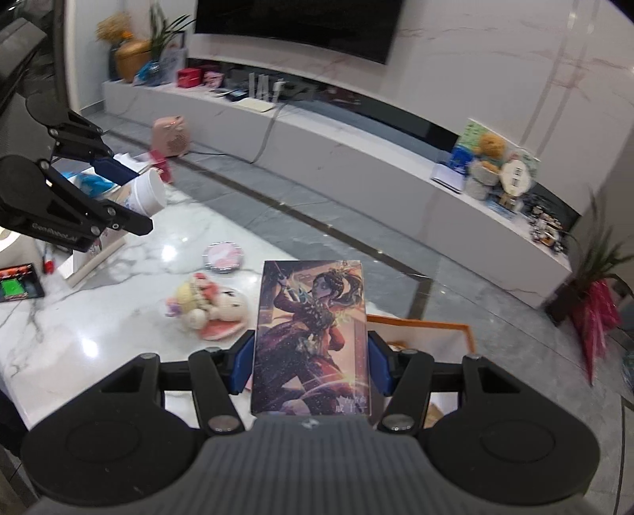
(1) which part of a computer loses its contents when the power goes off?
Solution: RAM
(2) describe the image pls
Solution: A black gripper holds a box with fantasy character art over a white marble table in a living room, with another robot arm at the left holding a white cup-like item.
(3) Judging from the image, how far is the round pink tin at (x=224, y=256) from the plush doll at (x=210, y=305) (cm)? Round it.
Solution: approx. 14 centimeters
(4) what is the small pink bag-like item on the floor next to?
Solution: It's next to the long white ledge along the wall.
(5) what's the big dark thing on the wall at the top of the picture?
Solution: a TV screen
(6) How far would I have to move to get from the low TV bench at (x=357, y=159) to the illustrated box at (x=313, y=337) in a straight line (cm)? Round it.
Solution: approx. 126 centimeters
